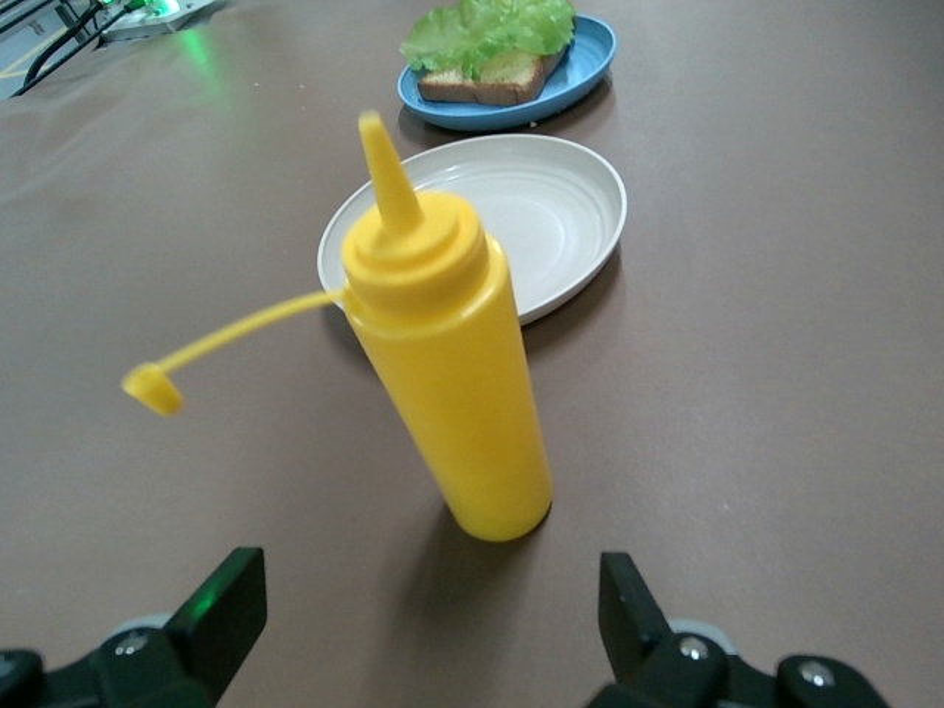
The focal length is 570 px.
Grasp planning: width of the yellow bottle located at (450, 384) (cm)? 4.6
